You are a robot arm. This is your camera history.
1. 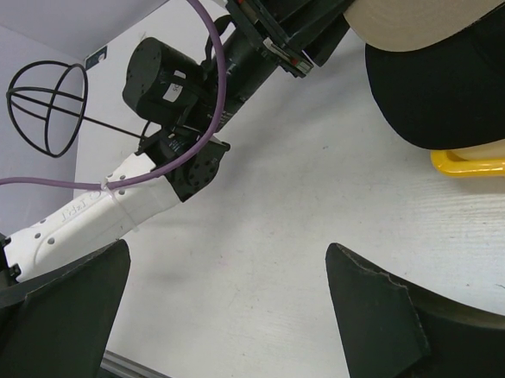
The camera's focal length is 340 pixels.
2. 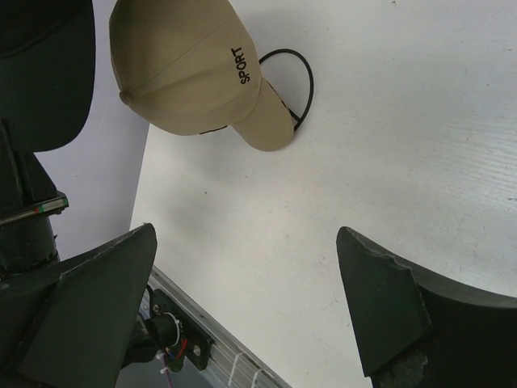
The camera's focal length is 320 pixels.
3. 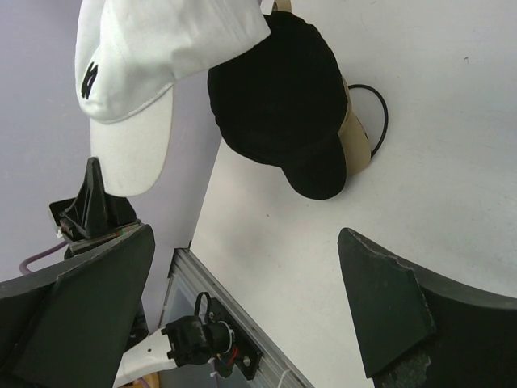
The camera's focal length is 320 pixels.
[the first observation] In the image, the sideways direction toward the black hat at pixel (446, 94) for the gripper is right.
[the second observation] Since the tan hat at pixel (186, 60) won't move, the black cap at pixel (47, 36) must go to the right in the image to meet it.
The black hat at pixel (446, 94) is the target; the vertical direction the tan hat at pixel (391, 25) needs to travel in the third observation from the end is down.
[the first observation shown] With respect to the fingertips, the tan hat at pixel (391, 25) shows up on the right side of the frame.
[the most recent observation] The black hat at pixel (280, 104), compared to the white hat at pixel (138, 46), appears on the right side in the image.
